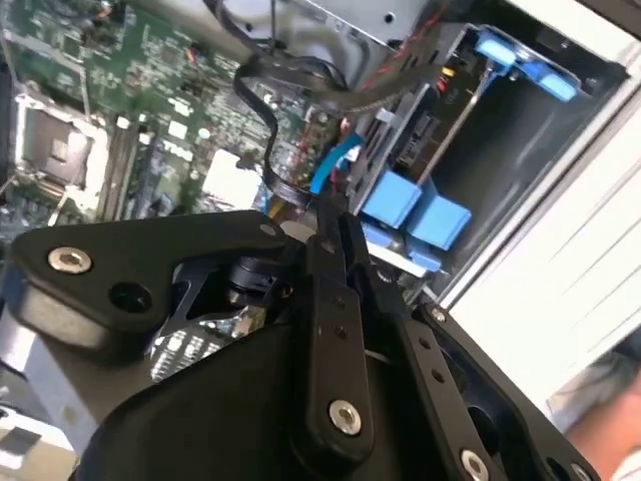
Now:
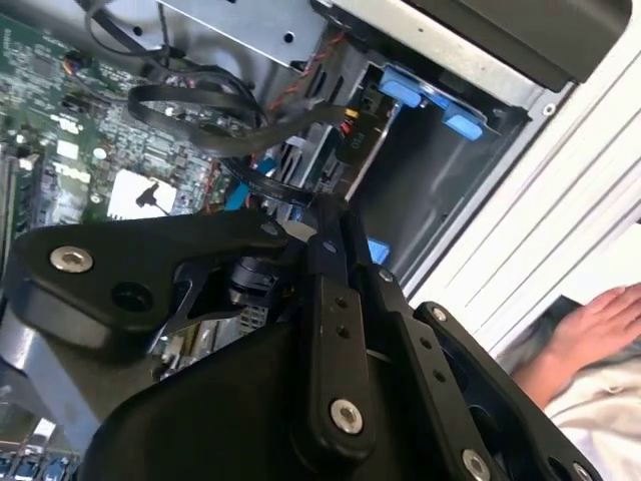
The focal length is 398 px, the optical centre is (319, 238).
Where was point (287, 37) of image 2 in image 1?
[388, 17]
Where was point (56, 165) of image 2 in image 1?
[166, 144]
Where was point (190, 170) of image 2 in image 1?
[279, 154]
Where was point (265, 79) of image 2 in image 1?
[357, 69]
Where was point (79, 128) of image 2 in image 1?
[190, 111]
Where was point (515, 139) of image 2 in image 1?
[610, 99]
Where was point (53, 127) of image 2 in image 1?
[169, 109]
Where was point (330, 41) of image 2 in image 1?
[425, 23]
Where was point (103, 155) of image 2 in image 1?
[206, 136]
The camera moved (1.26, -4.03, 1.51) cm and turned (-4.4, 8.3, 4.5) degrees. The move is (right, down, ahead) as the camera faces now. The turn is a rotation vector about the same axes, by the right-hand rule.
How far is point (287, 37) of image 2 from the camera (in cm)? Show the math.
Match in image 1: (388, 17)
Lens distortion: small
Without the rotation = (388, 17) rotated by (4.4, -8.3, -4.5) degrees = (312, -25)
Shift in y = -25 - 37 = -62 px
Pixels from centre = -25 - 238 = -263 px
Depth = (focal length * move down - pixels from centre * move ahead) / shift = (398 * (-4.03) - (-263) * 1.51) / (-62) = (-1603.94 - (-397.13)) / (-62) = -1206.81 / (-62) = 19.5 cm
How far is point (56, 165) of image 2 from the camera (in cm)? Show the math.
Match in image 1: (166, 144)
Lens distortion: small
Without the rotation = (166, 144) rotated by (4.4, -8.3, -4.5) degrees = (82, 119)
Shift in y = 119 - 165 = -46 px
Pixels from centre = 119 - 238 = -119 px
Depth = (focal length * move down - pixels from centre * move ahead) / shift = (398 * (-4.03) - (-119) * 1.51) / (-46) = (-1603.94 - (-179.69)) / (-46) = -1424.25 / (-46) = 31.0 cm
